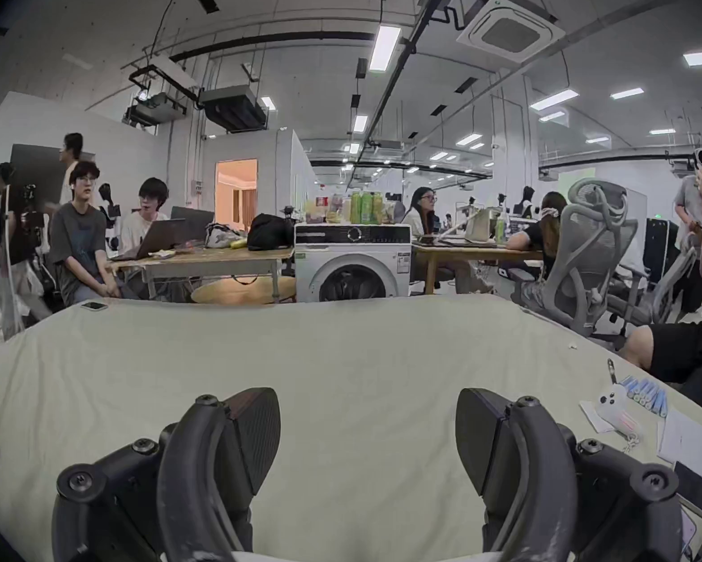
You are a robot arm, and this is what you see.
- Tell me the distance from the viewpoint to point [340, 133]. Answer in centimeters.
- Looks like 730.0 centimeters.
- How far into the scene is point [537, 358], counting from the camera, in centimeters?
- I'd estimate 48.1 centimeters.
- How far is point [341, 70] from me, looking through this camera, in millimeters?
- I'd estimate 5191 millimeters.
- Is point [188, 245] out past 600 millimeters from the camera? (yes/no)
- yes
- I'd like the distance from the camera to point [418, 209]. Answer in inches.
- 81.5 inches from the camera.
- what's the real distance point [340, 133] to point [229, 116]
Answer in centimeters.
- Somewhere around 402.5 centimeters.
